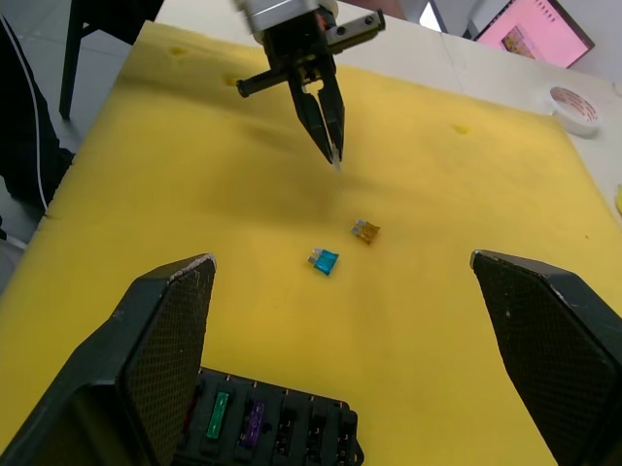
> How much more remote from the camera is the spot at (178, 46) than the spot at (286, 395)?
About 17.4 cm
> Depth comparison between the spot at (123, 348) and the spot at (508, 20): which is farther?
The spot at (508, 20)
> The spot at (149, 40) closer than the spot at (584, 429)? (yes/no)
No
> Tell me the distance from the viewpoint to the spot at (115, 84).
About 31.5 cm
